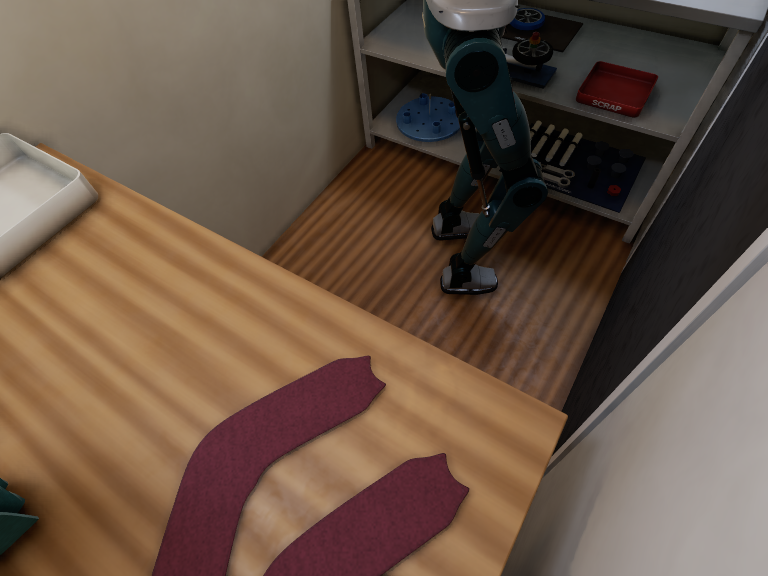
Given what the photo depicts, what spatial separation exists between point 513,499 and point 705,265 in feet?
1.165

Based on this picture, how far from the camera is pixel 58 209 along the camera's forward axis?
0.778 meters

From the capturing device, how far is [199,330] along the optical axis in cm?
66.8

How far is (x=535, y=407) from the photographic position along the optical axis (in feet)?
1.872

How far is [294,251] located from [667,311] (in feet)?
4.492

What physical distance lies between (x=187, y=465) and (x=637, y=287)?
0.959 meters

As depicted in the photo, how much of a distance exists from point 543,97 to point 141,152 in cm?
117.9

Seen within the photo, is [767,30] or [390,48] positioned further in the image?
[390,48]

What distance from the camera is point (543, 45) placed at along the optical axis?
145.1 centimetres

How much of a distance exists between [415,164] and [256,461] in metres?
1.640

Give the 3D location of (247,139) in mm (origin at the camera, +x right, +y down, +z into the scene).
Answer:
(-431, -469, 1451)

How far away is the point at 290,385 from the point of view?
23.82 inches

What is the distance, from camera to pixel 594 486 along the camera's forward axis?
0.554m

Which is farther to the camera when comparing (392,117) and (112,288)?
(392,117)

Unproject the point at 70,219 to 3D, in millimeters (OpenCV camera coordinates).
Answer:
(-548, -120, 803)

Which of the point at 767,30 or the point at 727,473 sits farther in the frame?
the point at 767,30

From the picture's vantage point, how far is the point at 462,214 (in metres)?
1.710

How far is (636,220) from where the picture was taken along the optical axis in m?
1.582

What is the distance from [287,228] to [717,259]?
1542 mm

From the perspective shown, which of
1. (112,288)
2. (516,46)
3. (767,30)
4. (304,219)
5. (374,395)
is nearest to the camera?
(374,395)

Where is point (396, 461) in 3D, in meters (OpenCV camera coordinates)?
(0.015, 0.207, 0.547)

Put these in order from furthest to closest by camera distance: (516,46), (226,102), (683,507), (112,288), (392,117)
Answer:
(392,117)
(516,46)
(226,102)
(112,288)
(683,507)

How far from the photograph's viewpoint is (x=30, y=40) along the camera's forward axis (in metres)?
0.870
